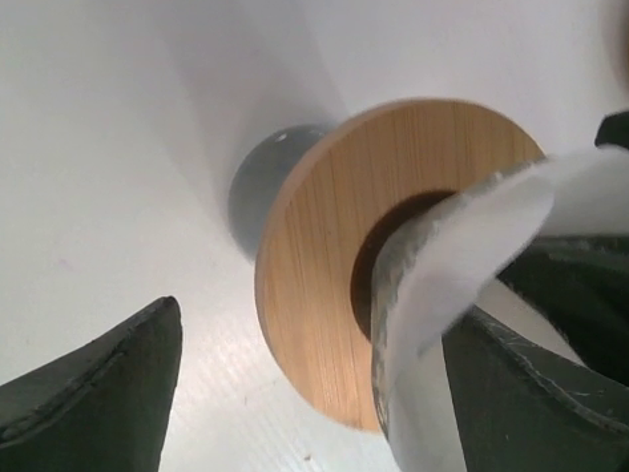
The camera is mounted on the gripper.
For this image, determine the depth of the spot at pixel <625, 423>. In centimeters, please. 7 cm
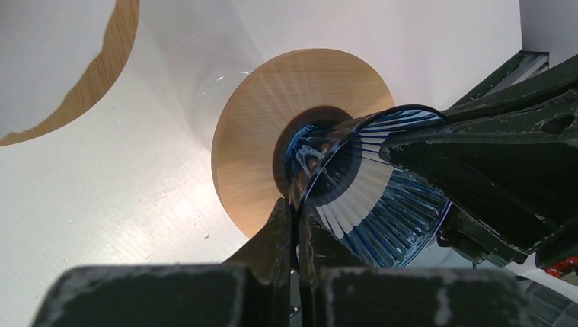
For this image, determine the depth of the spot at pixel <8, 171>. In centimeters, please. 24 cm
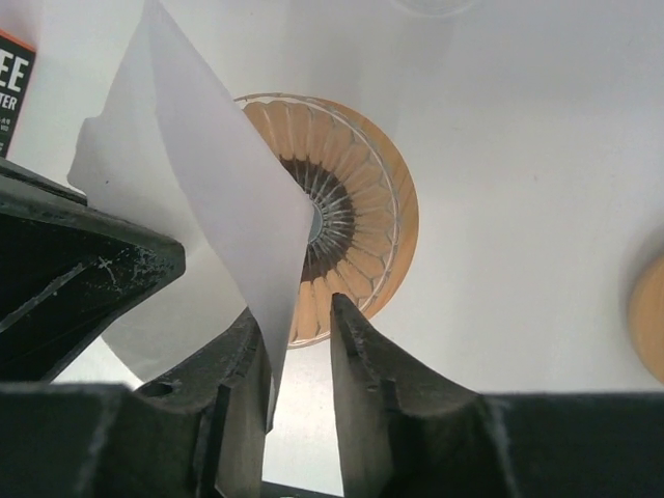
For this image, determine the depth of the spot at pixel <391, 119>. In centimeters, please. 35 cm
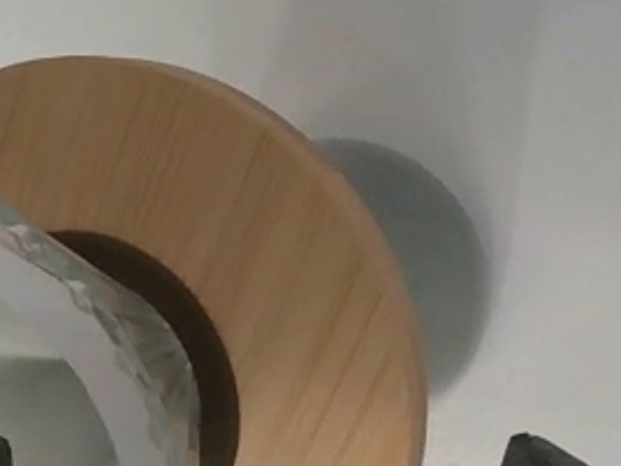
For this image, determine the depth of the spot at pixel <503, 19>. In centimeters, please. 28 cm
